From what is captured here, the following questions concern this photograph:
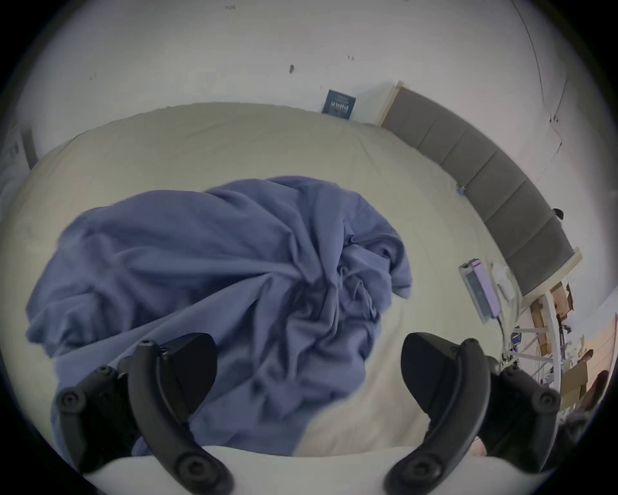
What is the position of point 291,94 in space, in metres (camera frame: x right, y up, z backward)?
(-0.089, 0.777, -0.711)

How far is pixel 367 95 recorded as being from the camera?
0.801m

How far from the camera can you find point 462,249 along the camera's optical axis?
1.263ft

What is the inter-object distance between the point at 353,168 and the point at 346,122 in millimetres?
468

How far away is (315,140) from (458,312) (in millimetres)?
515

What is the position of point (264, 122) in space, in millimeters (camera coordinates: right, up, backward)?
(-123, 348, -421)

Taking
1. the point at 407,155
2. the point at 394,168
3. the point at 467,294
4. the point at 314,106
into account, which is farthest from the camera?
the point at 314,106

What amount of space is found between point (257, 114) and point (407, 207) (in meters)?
0.510

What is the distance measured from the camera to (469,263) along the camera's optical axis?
35.9 cm

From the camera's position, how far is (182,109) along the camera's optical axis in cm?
39.5

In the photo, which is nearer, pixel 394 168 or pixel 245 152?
pixel 245 152

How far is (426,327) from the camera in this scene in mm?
218

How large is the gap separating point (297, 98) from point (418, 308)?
1.026 meters

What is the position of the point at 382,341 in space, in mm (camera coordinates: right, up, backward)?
(87, -111, -188)

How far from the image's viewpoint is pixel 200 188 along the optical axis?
0.223m

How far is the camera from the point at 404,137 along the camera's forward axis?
2.512ft

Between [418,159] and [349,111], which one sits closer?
[418,159]

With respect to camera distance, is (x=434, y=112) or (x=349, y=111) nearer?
(x=434, y=112)

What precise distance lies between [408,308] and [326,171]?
0.283 metres

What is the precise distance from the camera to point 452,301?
267mm

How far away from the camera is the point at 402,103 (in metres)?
0.717

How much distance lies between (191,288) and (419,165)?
2.613 feet

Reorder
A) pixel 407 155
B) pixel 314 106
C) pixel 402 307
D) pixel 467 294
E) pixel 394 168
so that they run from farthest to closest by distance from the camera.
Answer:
pixel 314 106, pixel 407 155, pixel 394 168, pixel 467 294, pixel 402 307
